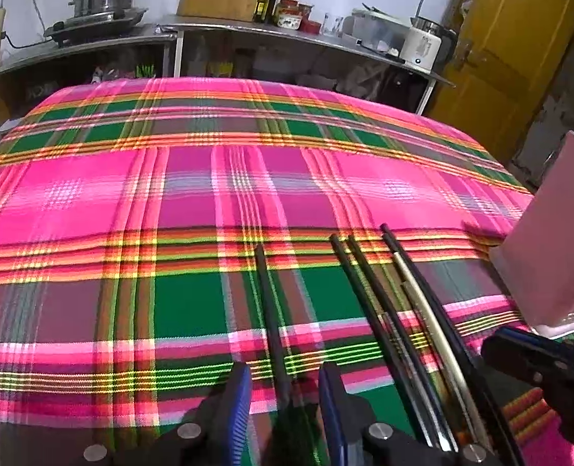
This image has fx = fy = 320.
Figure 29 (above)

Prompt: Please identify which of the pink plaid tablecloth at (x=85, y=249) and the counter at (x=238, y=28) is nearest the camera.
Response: The pink plaid tablecloth is the nearer one.

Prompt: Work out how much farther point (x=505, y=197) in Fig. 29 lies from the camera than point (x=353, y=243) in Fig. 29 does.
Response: It's 0.16 metres deeper.

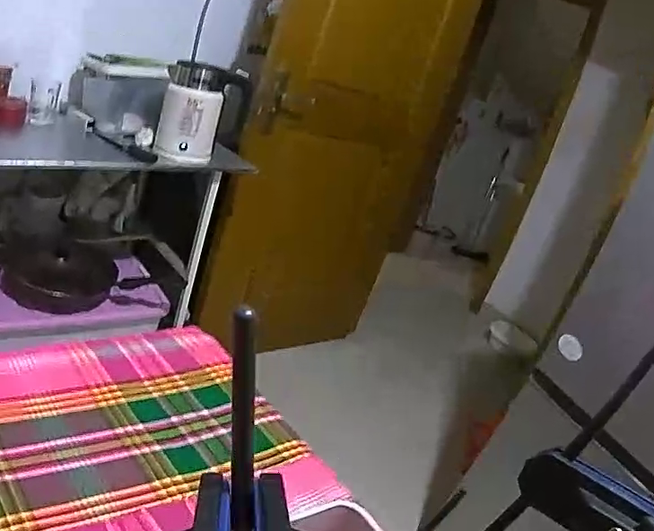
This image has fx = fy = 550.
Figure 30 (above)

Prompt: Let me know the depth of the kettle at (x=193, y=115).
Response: Approximately 1.24 metres.

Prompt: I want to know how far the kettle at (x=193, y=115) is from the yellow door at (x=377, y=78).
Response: ~0.70 metres

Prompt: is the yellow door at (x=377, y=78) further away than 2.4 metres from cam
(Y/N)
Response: N.

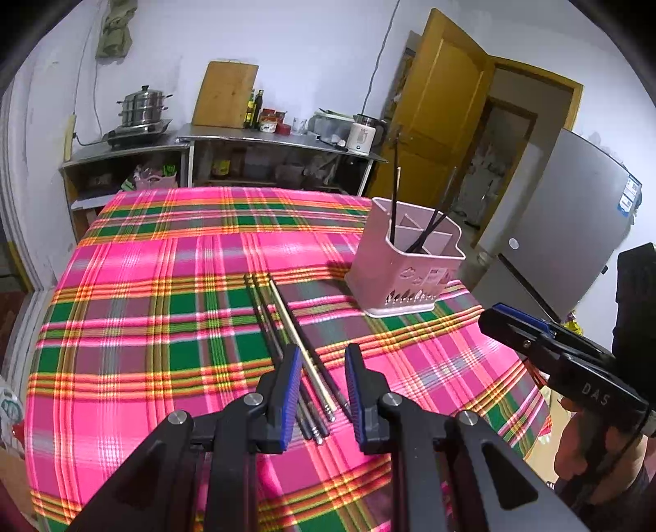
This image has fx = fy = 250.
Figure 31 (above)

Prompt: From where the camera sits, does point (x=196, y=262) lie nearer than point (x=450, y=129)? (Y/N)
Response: Y.

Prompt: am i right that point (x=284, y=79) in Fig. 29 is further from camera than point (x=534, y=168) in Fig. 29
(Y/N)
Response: N.

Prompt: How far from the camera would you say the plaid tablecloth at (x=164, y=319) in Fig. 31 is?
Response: 0.26 metres, roughly.

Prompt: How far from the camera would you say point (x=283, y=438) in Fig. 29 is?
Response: Estimated at 0.11 metres.

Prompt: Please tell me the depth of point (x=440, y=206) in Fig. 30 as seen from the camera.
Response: Roughly 3.84 metres.

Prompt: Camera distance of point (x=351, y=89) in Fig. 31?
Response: About 1.36 metres.

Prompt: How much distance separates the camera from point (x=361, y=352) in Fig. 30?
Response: It's 2.28 metres away.

